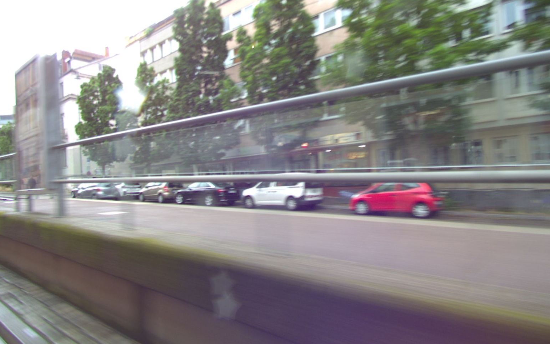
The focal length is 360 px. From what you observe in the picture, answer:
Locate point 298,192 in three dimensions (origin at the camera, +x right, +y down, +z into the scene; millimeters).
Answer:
(1097, 946, 16650)

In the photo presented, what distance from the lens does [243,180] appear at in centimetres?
228

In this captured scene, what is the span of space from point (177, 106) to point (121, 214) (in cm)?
2188

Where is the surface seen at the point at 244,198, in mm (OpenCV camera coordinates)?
(-1603, 1389, 18827)

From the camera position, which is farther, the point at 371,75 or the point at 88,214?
the point at 88,214

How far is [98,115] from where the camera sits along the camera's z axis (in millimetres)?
33842

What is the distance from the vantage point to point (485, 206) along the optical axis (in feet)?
45.9

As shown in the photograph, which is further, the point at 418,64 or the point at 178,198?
the point at 178,198

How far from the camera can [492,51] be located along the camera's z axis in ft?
4.58

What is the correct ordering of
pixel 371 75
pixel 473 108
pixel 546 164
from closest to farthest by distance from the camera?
pixel 546 164 → pixel 371 75 → pixel 473 108

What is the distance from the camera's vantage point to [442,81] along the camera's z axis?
1.51m

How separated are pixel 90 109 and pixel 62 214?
32.8 meters

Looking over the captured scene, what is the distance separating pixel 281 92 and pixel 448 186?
1957 centimetres

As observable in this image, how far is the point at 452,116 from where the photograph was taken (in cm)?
1549

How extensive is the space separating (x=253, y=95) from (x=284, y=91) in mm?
272

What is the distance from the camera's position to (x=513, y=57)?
1.37 metres

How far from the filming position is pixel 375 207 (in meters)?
14.4

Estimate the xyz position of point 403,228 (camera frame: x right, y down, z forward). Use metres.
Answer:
(3.50, 1.51, 9.80)

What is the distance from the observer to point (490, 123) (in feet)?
57.4

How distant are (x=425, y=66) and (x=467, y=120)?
630 inches

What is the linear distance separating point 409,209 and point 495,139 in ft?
26.5

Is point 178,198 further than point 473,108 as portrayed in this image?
Yes

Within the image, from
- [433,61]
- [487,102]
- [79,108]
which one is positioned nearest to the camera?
[433,61]
